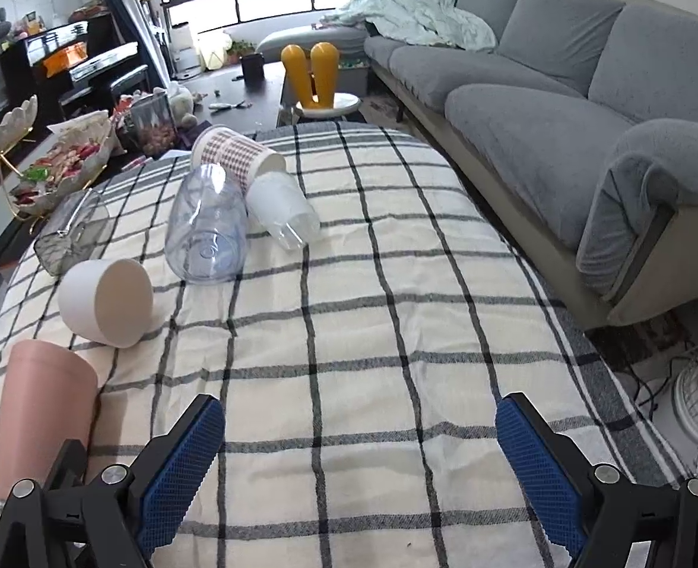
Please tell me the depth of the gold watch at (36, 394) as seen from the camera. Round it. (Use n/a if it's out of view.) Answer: n/a
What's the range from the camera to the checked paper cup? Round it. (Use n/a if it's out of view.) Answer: approximately 35 cm
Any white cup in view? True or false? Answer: true
